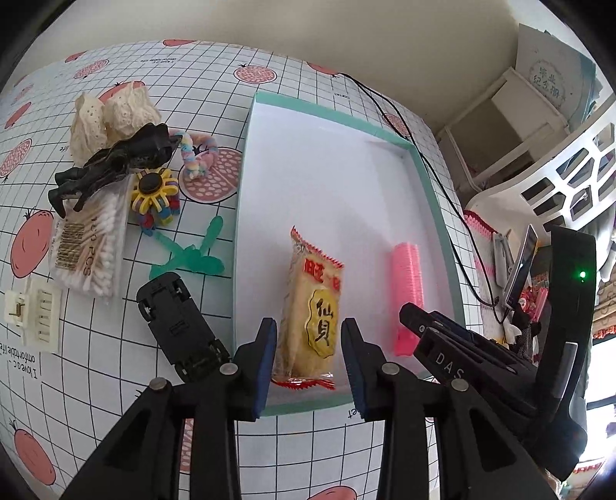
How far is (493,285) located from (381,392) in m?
0.400

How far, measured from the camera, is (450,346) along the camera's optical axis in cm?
10.6

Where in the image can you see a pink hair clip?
[406, 292]

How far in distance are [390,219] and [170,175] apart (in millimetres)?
226

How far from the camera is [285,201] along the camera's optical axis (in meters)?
0.211

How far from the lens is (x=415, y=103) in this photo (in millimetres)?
401

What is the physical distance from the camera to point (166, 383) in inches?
2.42

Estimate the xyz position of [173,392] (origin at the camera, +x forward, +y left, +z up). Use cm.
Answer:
(6.0, 4.4, -4.3)

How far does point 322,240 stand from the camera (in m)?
0.212

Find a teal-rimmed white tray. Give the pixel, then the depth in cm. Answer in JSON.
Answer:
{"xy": [241, 215], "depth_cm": 18.5}

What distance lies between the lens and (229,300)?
0.162 meters

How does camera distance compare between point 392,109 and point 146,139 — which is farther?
point 392,109

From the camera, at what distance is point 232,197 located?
0.625ft

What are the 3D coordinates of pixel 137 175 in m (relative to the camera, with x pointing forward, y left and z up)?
(0.115, 0.107, 0.055)

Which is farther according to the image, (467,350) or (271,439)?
(271,439)

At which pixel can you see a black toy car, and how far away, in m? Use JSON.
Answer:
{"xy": [179, 323], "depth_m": 0.121}

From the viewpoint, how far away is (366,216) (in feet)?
0.796

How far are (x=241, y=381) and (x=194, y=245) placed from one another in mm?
118

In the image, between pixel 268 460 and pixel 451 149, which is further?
pixel 451 149

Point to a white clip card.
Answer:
(33, 312)

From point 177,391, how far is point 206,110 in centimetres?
28.4

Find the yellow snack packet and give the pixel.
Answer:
(314, 315)
